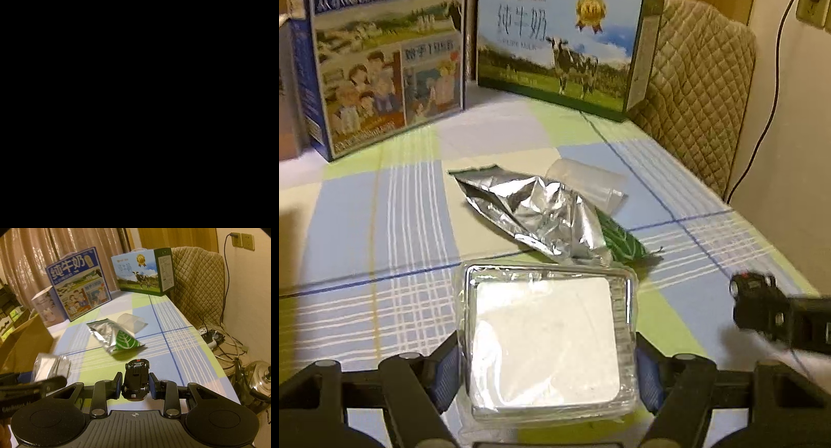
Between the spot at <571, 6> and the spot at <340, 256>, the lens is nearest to the spot at <340, 256>.
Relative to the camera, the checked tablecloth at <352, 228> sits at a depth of 334 mm.
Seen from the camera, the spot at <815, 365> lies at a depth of 250 mm.
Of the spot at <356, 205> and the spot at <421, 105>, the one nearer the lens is the spot at <356, 205>.
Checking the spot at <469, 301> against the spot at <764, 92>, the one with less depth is the spot at <469, 301>.
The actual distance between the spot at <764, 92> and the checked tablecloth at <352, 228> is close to 924 mm.
